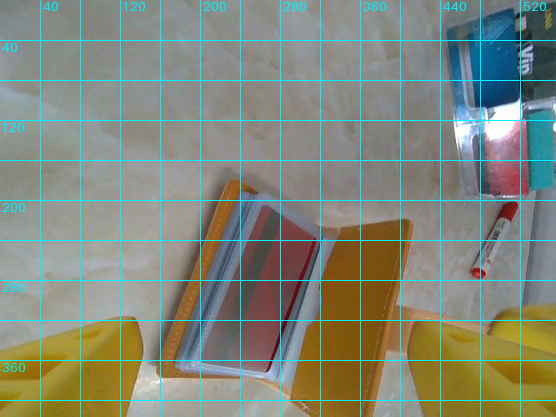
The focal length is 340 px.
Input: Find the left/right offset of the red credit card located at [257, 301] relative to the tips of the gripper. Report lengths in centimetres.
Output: 0.9 cm left.
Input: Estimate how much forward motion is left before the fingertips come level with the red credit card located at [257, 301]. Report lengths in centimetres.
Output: About 7.6 cm.
